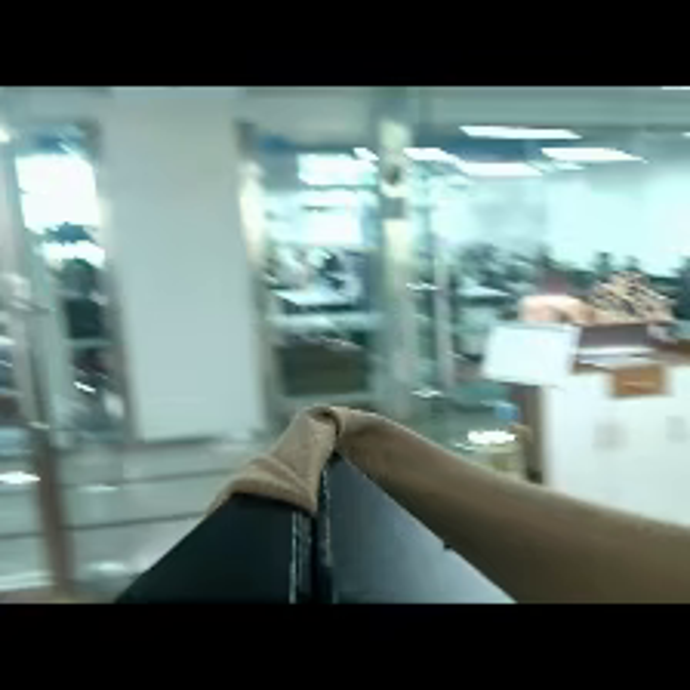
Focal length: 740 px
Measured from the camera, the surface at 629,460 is 2.7 meters away.
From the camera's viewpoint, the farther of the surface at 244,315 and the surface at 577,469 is the surface at 244,315.
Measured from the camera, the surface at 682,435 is 2.8 meters away.
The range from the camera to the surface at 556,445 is 2.7 meters.
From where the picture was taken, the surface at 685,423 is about 2.8 meters away.
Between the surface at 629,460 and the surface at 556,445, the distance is 0.3 meters.
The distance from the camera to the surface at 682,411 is 2.7 meters.
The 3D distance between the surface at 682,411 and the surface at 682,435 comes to 0.1 meters.
